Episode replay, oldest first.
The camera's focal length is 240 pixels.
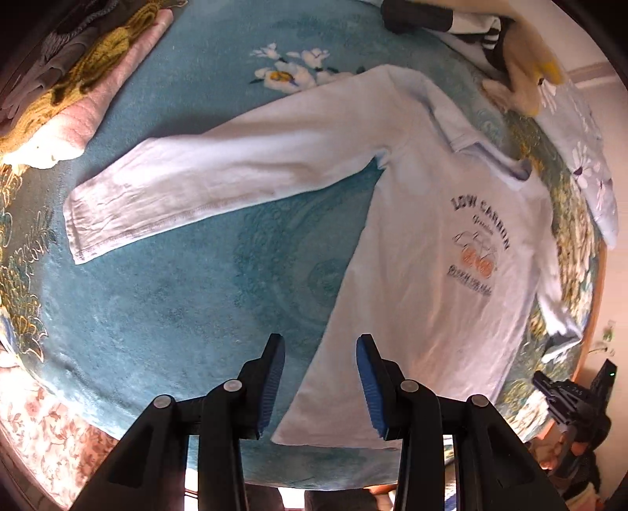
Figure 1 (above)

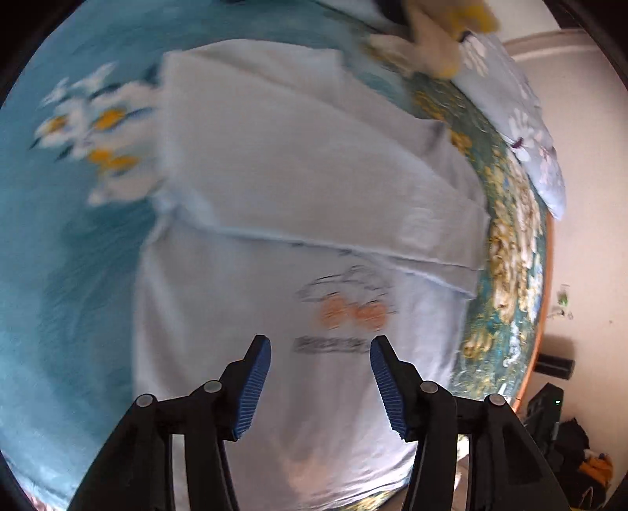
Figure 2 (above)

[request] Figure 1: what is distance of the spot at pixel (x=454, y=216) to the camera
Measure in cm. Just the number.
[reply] 25.8
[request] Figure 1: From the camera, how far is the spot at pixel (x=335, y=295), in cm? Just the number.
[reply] 25.5
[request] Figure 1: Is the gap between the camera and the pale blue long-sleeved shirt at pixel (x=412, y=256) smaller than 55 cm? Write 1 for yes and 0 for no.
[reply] 1
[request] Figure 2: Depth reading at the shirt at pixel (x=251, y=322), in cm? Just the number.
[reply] 17.7
